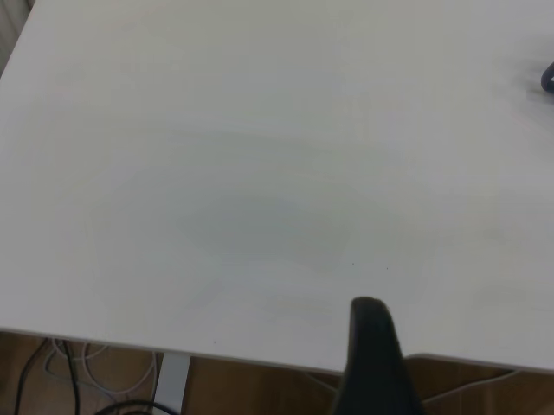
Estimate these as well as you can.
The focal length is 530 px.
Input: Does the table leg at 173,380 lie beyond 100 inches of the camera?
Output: No
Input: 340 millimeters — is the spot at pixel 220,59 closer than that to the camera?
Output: No
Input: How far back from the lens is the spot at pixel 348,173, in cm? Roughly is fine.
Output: 52 centimeters from the camera.
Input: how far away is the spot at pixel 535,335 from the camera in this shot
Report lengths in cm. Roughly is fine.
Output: The depth is 46 centimeters.
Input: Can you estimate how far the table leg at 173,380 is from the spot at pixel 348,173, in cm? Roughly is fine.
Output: 91 centimeters or so.
